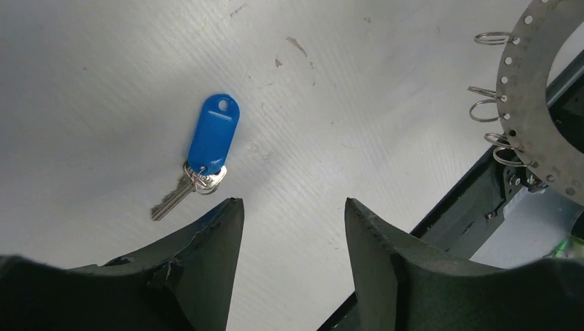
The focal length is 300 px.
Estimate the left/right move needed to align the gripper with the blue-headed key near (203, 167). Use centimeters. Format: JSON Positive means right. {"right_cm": -5.4}
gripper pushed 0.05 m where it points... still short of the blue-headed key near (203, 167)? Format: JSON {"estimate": false}
